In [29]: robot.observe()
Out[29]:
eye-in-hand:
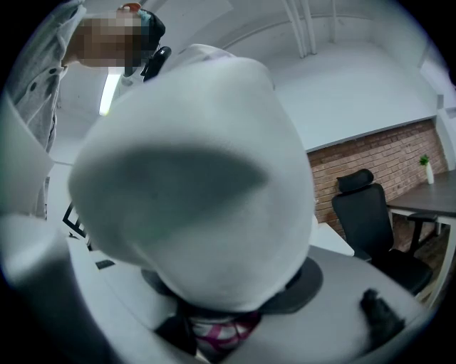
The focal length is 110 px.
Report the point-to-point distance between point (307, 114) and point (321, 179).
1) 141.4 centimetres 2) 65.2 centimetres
2
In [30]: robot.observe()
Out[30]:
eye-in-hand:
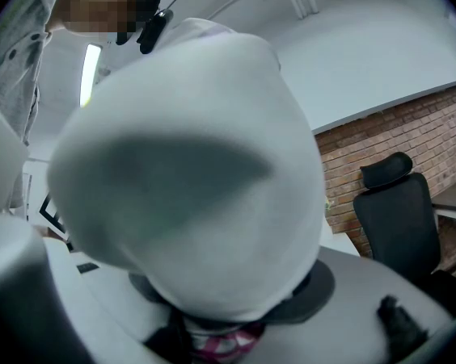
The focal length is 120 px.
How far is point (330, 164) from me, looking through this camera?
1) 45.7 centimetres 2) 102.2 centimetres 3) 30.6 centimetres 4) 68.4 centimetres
4
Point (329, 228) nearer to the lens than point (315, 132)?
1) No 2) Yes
2
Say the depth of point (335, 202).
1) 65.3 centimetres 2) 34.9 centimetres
1
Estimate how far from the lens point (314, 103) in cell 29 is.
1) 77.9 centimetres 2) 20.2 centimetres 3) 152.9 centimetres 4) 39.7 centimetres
1
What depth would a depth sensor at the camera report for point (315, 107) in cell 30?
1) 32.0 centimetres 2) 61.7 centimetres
2
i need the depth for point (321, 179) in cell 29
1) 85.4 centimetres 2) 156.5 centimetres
1
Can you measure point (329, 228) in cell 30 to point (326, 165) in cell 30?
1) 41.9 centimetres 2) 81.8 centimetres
1
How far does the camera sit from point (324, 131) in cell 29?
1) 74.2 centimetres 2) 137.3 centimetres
1
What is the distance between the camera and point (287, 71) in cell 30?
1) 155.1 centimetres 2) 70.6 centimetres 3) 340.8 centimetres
2
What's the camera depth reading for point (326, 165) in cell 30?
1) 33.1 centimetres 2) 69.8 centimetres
2
